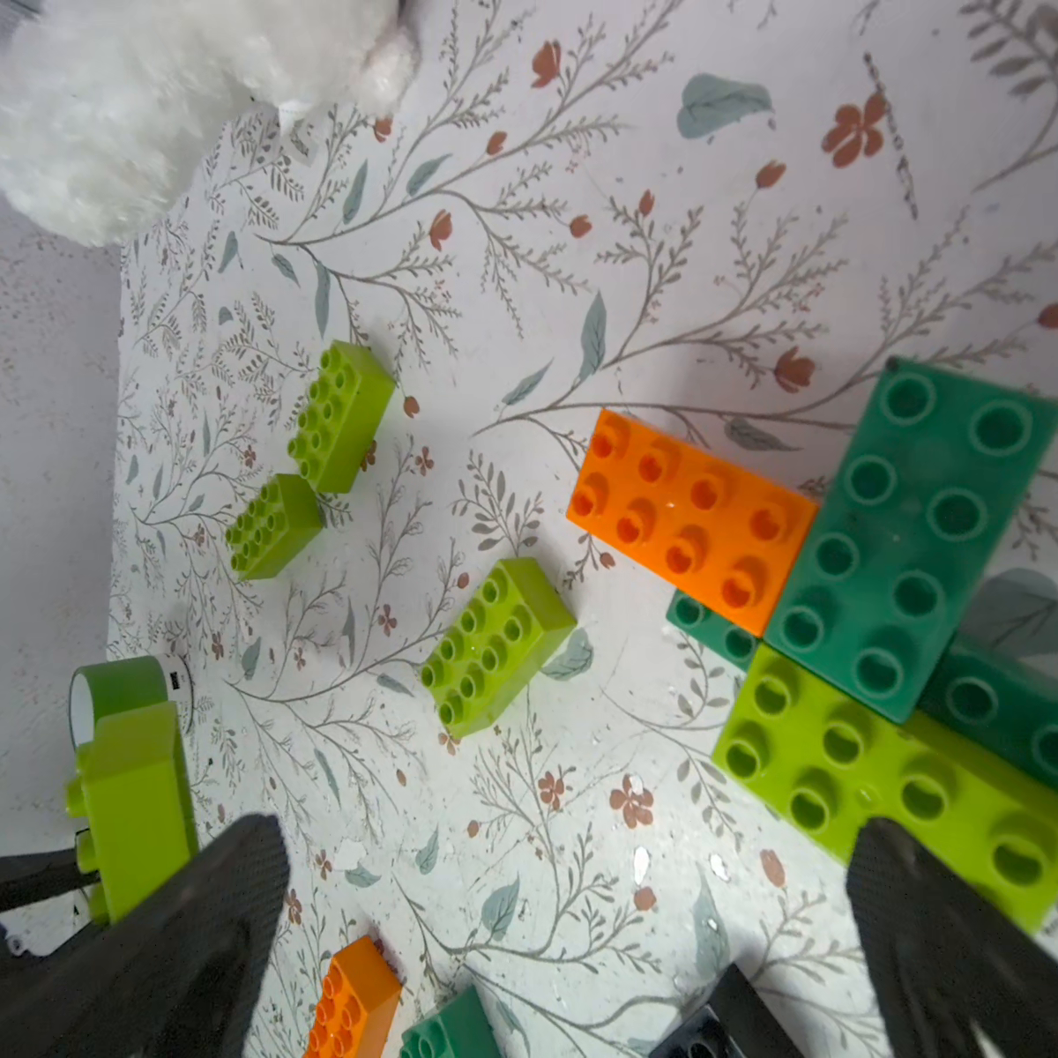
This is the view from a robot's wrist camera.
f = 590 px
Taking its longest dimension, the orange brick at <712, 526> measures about 6 cm.
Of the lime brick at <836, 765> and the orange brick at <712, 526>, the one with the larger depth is the orange brick.
